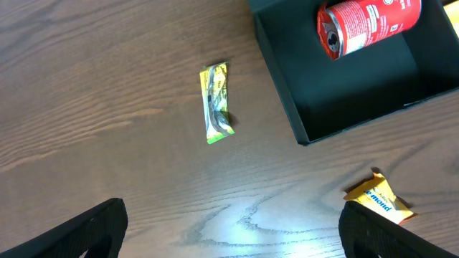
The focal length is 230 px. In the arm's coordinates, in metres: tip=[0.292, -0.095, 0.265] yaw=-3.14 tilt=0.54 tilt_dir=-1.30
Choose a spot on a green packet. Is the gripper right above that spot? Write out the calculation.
Green packet: pixel (219, 129)
Going straight down, the gripper lands at: (257, 161)
Gap right in the image ~ -0.056 m
Gap up in the image ~ 0.048 m
Image right, in the arm's axes = (cos(yaw), sin(yaw)) = (cos(-3.14), sin(-3.14)) = (-1.000, -0.002)
Image up, in the arm's axes = (-sin(yaw), cos(yaw)) = (0.002, -1.000)
Move = gap right * image right + gap up * image up = -0.056 * (-1.000, -0.002) + 0.048 * (0.002, -1.000) = (0.056, -0.048) m
New position = tip + move = (0.292, -0.095) + (0.056, -0.048) = (0.348, -0.143) m
Distance to move = sqrt(0.056**2 + (-0.048)**2) = 0.074 m
Lined up (within 0.02 m)? 0.074 >= 0.02, so no
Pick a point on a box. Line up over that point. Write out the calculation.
Box: pixel (338, 93)
Going straight down, the gripper lands at: (257, 161)
Gap right in the image ~ 0.120 m
Gap up in the image ~ 0.104 m
Image right, in the arm's axes = (cos(yaw), sin(yaw)) = (cos(-3.14), sin(-3.14)) = (-1.000, -0.002)
Image up, in the arm's axes = (-sin(yaw), cos(yaw)) = (0.002, -1.000)
Move = gap right * image right + gap up * image up = 0.120 * (-1.000, -0.002) + 0.104 * (0.002, -1.000) = (-0.120, -0.104) m
New position = tip + move = (0.292, -0.095) + (-0.120, -0.104) = (0.172, -0.199) m
Distance to move = sqrt((-0.120)**2 + (-0.104)**2) = 0.159 m
Lined up already (within 0.02 m)? 0.159 >= 0.02, so no
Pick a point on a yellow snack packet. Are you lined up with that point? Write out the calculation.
Yellow snack packet: pixel (374, 194)
Going straight down, the gripper lands at: (257, 161)
Gap right in the image ~ 0.158 m
Gap up in the image ~ -0.040 m
Image right, in the arm's axes = (cos(yaw), sin(yaw)) = (cos(-3.14), sin(-3.14)) = (-1.000, -0.002)
Image up, in the arm's axes = (-sin(yaw), cos(yaw)) = (0.002, -1.000)
Move = gap right * image right + gap up * image up = 0.158 * (-1.000, -0.002) + (-0.040) * (0.002, -1.000) = (-0.158, 0.040) m
New position = tip + move = (0.292, -0.095) + (-0.158, 0.040) = (0.134, -0.055) m
Distance to move = sqrt((-0.158)**2 + 0.040**2) = 0.163 m
Lined up (within 0.02 m)? 0.163 >= 0.02, so no
